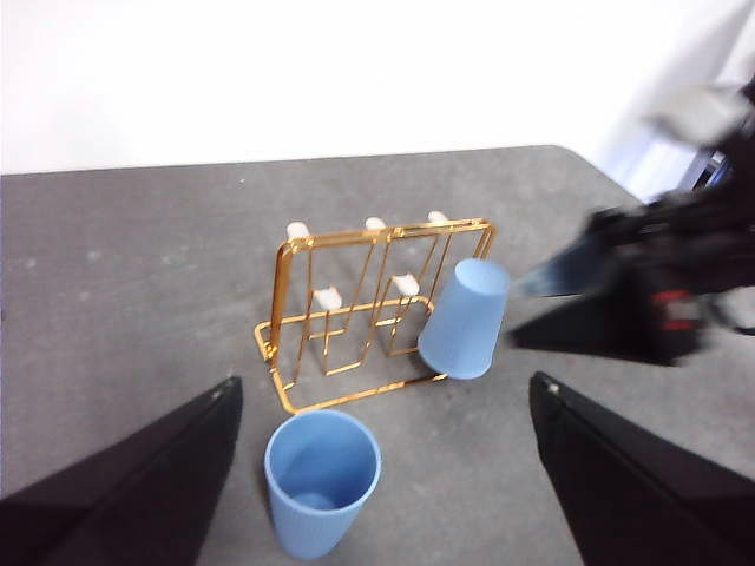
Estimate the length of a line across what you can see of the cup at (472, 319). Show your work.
True span: about 6.7 cm
Edge pixels: (434, 310), (499, 326)
Span in pixels = sqrt((499 - 434)^2 + (326 - 310)^2) = 67 px
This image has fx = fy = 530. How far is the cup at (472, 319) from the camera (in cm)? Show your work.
Depth = focal length * true span / span in pixels = 530 * 6.7 / 67 = 53.0 cm
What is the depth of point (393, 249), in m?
0.781
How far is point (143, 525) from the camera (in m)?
0.087
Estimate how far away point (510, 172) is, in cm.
102.4
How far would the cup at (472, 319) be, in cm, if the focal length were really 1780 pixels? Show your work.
Depth = focal length * true span / span in pixels = 1780 * 6.7 / 67 = 178.0 cm
